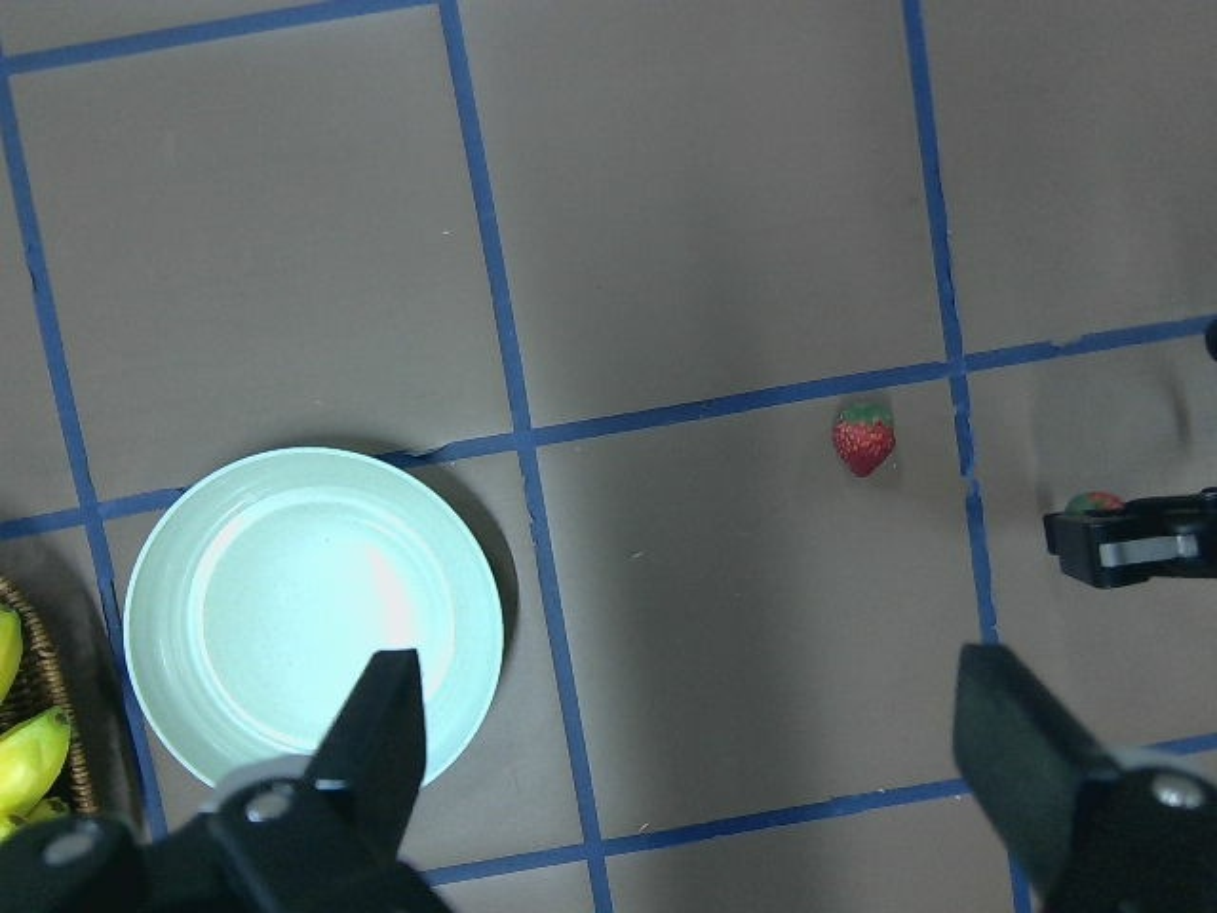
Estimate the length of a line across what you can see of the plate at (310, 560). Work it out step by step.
Real size: about 18.7 cm
Edges: (124, 617), (500, 614)
Size in the image = sqrt((500 - 124)^2 + (617 - 614)^2) = 376 px
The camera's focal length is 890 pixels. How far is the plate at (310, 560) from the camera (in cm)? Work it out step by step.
Distance = focal length * real size / size in the image = 890 * 18.7 / 376 = 44.3 cm
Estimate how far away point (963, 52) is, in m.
0.46
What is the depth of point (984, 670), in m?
0.14
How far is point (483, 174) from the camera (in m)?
0.46
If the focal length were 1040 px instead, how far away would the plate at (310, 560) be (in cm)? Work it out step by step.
Distance = focal length * real size / size in the image = 1040 * 18.7 / 376 = 51.7 cm
